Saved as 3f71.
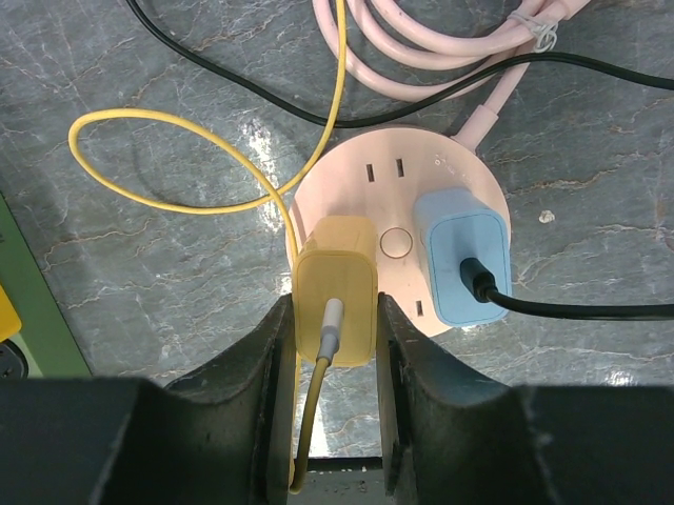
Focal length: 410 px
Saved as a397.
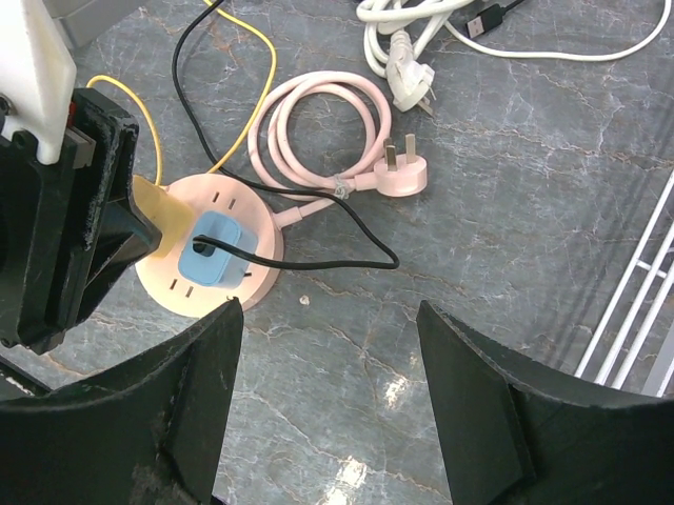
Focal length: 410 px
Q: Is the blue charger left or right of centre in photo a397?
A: left
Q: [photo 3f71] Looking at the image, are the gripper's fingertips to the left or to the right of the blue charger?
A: left
